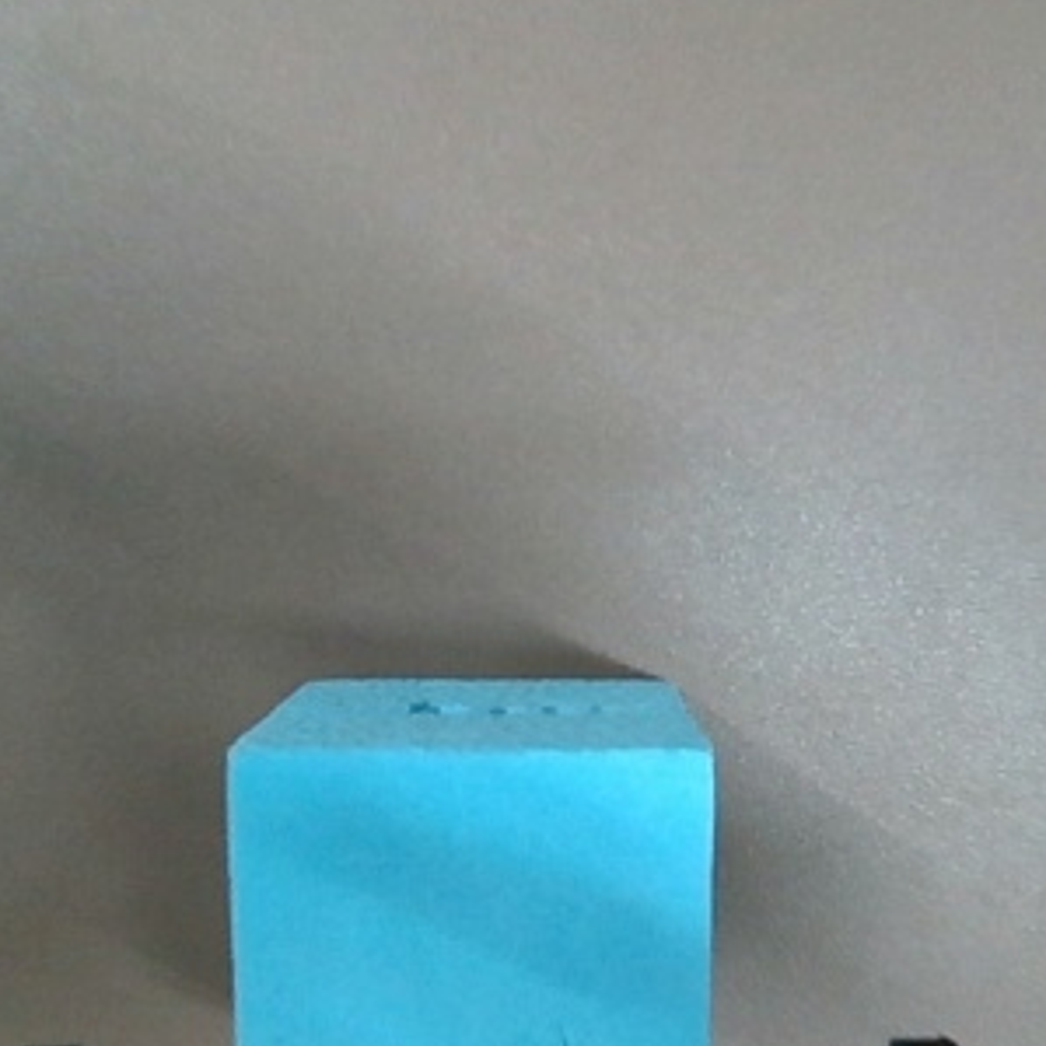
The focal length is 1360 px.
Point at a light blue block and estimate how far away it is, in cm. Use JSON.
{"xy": [470, 862], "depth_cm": 16.3}
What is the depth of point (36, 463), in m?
0.217
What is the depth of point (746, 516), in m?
0.218
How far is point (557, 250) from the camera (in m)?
0.216
